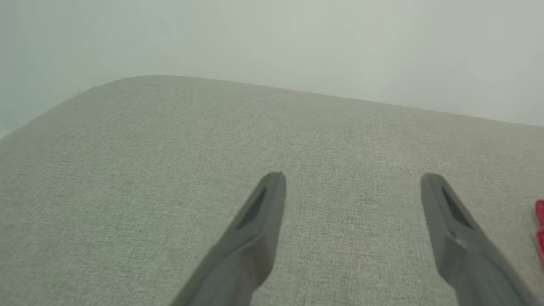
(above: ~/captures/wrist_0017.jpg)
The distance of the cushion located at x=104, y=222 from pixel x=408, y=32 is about fifty-five centimetres.
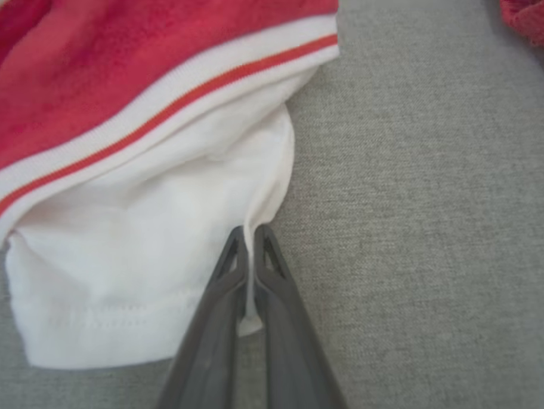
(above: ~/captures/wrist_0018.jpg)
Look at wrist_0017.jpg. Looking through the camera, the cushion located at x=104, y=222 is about twenty-six centimetres away.
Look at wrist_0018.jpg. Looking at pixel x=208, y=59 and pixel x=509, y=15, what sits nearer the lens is pixel x=208, y=59.
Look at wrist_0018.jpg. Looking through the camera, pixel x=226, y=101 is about eleven centimetres away.
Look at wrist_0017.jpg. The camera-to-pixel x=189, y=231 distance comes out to twenty-four centimetres.
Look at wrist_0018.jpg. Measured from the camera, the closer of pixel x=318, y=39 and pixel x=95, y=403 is pixel x=95, y=403.
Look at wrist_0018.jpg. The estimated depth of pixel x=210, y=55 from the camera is ten centimetres.
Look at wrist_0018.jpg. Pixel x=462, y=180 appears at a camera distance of twelve centimetres.
